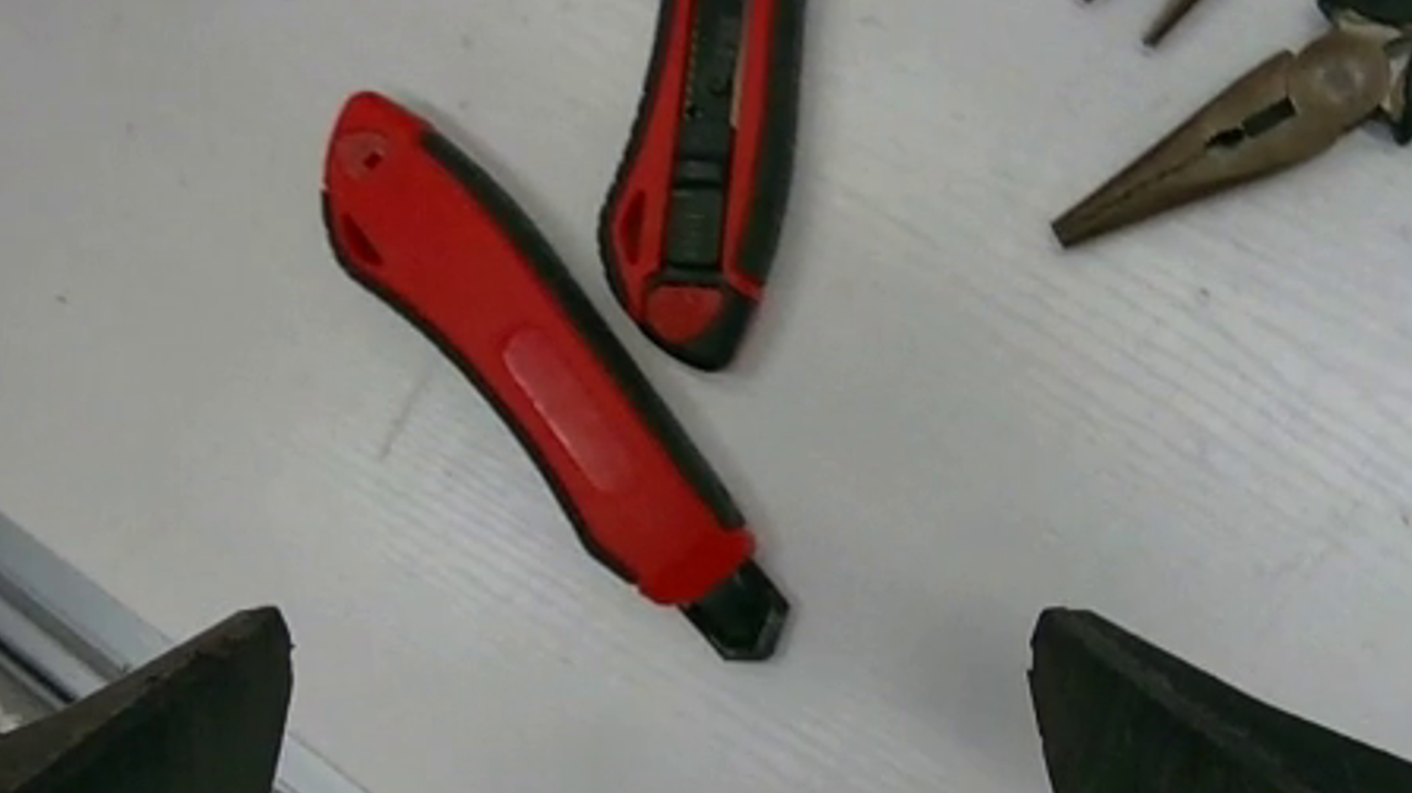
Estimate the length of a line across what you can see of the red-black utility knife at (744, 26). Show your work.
Real size ≈ 3.2 cm
Endpoints: (661, 12), (801, 37)
Size in the image = √((801 − 661)² + (37 − 12)²) = 142 px
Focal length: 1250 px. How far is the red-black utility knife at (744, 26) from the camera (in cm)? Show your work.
Distance from the camera = focal length × real size / size in the image = 1250 × 3.2 / 142 = 28.2 cm
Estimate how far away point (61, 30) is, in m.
0.339
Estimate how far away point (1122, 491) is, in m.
0.260
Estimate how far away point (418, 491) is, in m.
0.305
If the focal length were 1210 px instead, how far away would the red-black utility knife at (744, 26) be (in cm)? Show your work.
Distance from the camera = focal length × real size / size in the image = 1210 × 3.2 / 142 = 27.3 cm
